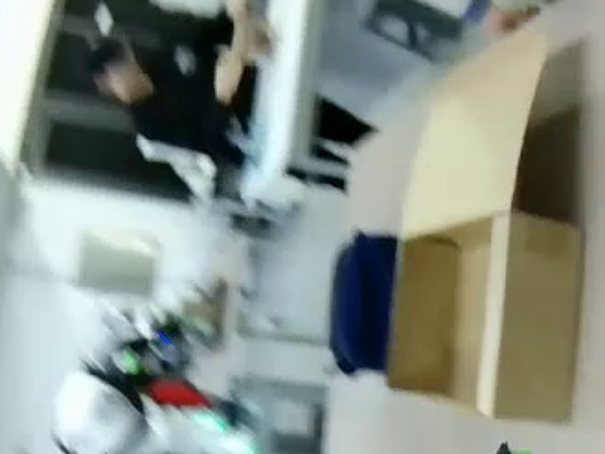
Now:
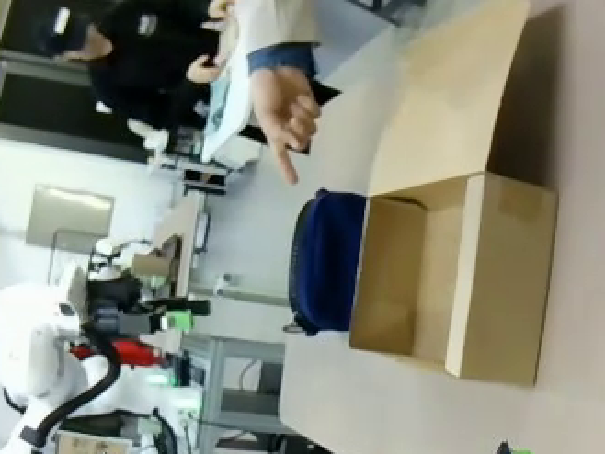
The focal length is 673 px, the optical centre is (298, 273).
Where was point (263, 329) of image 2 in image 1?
[313, 373]
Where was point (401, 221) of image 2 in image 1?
[433, 261]
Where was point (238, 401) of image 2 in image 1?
[289, 445]
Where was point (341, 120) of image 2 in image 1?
[375, 160]
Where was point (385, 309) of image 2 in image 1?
[420, 349]
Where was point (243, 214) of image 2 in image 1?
[289, 257]
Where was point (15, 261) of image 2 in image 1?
[65, 308]
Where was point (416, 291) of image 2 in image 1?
[451, 330]
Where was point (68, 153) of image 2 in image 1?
[115, 198]
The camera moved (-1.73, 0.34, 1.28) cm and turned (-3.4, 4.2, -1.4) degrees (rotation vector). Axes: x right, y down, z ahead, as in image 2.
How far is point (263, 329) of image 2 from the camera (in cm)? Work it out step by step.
Match in image 1: (313, 373)
Lens distortion: small
Without the rotation = (313, 373) rotated by (3.4, -4.2, 1.4) degrees = (262, 332)
Disparity in y = 332 − 329 = 3 px, too small to triangulate
Depth ≈ 352.3 cm
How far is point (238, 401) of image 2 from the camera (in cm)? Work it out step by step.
Match in image 1: (289, 445)
Lens distortion: small
Without the rotation = (289, 445) rotated by (3.4, -4.2, 1.4) degrees = (236, 403)
Disparity in x = 236 − 238 = -2 px, too small to triangulate
Depth ≈ 268.5 cm
